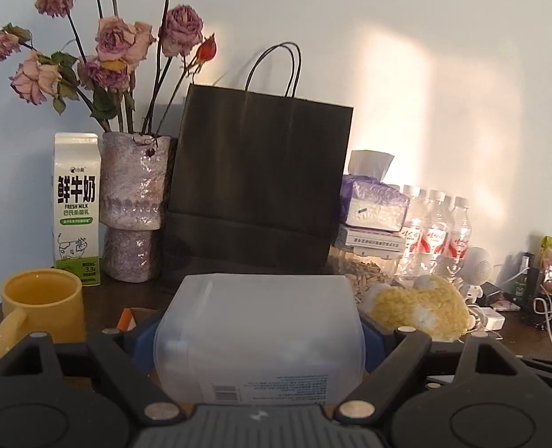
Between the surface at (x=540, y=310) and the surface at (x=297, y=152), the nearer to the camera turns out to be the surface at (x=297, y=152).
The surface at (x=228, y=136) has a depth from the camera of 48.3 cm.
Out of the surface at (x=305, y=386) and the surface at (x=490, y=320), closest to the camera is the surface at (x=305, y=386).
Measured point to point, the surface at (x=343, y=268) and the surface at (x=540, y=310) are 53.2 cm apart.
The surface at (x=343, y=268) lies at roughly 52.4 cm from the camera.
The distance between the lens and the surface at (x=173, y=266) is 50.8 cm.
